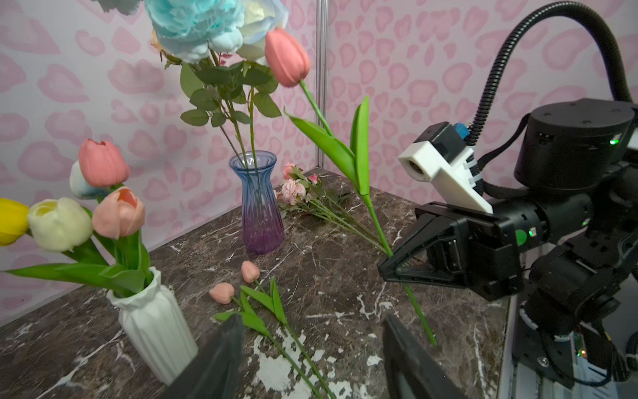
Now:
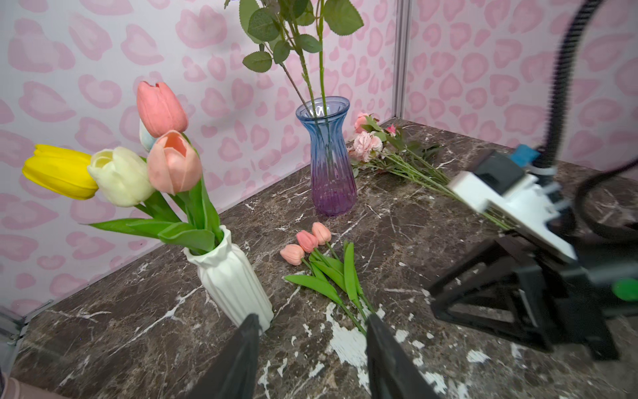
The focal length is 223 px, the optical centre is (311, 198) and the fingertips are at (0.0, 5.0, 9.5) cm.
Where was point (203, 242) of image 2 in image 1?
[133, 283]
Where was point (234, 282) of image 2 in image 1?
[161, 323]
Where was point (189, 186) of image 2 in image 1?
[132, 231]
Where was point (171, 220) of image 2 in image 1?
[101, 263]
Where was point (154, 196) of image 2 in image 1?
[88, 241]
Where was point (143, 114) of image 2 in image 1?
[86, 167]
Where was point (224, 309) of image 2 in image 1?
[145, 356]
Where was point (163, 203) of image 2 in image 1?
[93, 247]
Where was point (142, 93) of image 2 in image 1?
[89, 150]
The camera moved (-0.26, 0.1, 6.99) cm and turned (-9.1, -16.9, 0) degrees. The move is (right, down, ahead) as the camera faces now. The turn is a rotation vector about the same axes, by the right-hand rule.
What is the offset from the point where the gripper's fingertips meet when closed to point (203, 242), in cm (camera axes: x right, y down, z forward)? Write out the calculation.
Match in image 1: (133, 283)
Lens distortion: small
Corrected for the turn = (133, 283) rotated by (9.1, 16.9, 0) degrees = (227, 234)
Parallax in x = 227 - 203 = 24 px
Pixels from centre = 227 - 311 = -84 px
Depth = (focal length × move right - pixels from centre × move ahead) / parallax = (223 × (-0.26) - (-84) × 6.99) / 24 = (-57.98 - (-587.16)) / 24 = 529.18 / 24 = 22.0 cm
Right of the camera ≈ -10.7 cm
Down from the camera ≈ 4.0 cm
Offset = (right, down, depth) - fingertips = (-10.7, 4.0, 22.0) - (0.0, 5.0, 9.5) = (-10.7, -1.0, 12.5) cm
Between the fingers? no
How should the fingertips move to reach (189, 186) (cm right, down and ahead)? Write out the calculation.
Match in image 1: (132, 231)
Lens distortion: small
Corrected for the turn = (132, 231) rotated by (9.1, 16.9, 0) degrees = (223, 193)
Parallax in x = 223 - 189 = 34 px
Pixels from centre = 223 - 311 = -88 px
Depth = (focal length × move right - pixels from centre × move ahead) / parallax = (223 × (-0.26) - (-88) × 6.99) / 34 = (-57.98 - (-615.12)) / 34 = 557.14 / 34 = 16.4 cm
Right of the camera = (x - centre x) × depth / focal length = (189 - 311) × 16.4 / 223 = -9.0 cm
Down from the camera = (y - centre y) × depth / focal length = (186 - 198) × 16.4 / 223 = -0.9 cm
Offset = (right, down, depth) - fingertips = (-9.0, -0.9, 16.4) - (0.0, 5.0, 9.5) = (-9.0, -5.9, 6.9) cm
Between the fingers? no
